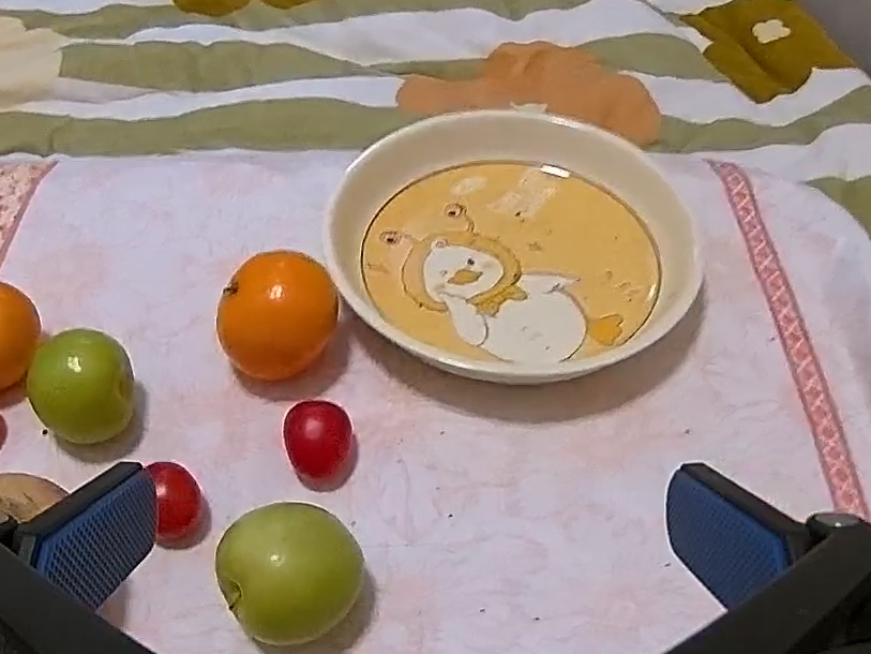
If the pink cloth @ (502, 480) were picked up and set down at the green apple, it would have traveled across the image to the left.
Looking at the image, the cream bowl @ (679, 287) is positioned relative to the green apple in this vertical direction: up.
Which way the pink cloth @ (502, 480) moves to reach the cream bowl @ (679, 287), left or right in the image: right.
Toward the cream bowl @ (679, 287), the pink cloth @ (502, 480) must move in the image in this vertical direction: up.
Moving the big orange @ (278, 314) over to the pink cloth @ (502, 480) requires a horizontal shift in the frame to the right.
